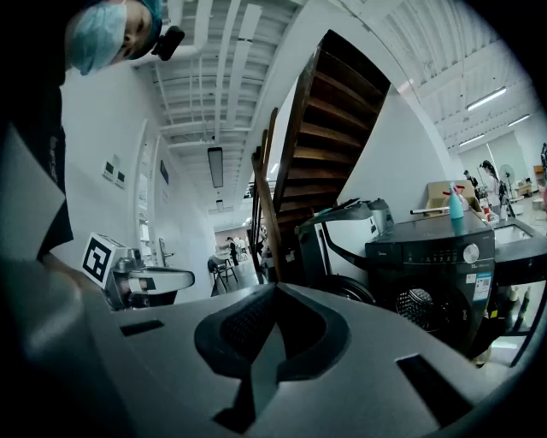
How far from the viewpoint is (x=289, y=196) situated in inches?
68.72

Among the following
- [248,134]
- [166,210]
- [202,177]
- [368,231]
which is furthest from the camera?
[202,177]

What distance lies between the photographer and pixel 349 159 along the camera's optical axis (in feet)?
5.728

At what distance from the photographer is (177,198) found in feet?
4.650

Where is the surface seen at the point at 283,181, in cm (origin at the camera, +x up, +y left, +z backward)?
(46.4, -8.9, -153.2)

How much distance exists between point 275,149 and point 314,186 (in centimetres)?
81.3

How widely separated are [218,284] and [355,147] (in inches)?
159.22

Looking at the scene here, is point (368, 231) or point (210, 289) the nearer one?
point (368, 231)

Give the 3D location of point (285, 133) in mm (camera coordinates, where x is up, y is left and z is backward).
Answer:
(940, -108, -1254)

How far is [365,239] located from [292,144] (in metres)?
1.105

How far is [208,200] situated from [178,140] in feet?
8.925

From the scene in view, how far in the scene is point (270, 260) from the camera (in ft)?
6.953

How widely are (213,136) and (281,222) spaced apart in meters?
1.638

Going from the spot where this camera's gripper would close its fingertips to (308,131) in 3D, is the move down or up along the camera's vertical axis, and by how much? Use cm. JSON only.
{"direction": "up", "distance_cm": 99.3}

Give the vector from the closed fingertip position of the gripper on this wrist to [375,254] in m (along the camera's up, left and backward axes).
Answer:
(-0.123, -0.512, -0.441)

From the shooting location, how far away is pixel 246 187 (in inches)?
133.73

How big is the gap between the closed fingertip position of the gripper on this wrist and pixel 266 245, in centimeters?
222.2

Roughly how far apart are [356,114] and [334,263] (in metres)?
1.897

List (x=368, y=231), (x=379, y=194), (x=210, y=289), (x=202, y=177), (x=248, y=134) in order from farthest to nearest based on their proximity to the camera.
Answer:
(x=202, y=177) → (x=210, y=289) → (x=248, y=134) → (x=379, y=194) → (x=368, y=231)

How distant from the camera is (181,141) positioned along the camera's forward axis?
1336mm

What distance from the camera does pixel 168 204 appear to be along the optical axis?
1108 millimetres

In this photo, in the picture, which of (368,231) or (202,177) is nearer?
(368,231)

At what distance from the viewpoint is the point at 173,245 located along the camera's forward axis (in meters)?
1.069

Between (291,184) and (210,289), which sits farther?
(210,289)

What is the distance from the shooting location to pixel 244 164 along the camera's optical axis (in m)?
2.433

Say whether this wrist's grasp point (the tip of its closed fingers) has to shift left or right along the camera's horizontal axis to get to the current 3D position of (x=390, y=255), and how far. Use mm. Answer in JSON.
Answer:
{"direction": "right", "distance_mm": 536}

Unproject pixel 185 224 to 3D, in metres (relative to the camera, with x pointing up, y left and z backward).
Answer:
(-0.068, 1.300, -1.639)
